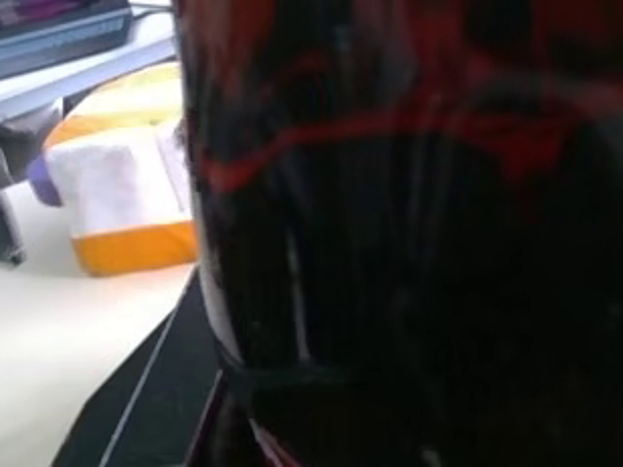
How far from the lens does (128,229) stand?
0.514 metres

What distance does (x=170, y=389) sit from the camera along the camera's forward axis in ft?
0.221

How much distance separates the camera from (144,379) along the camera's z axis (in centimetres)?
6.9

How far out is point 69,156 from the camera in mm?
510

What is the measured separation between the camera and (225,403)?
2.60 inches
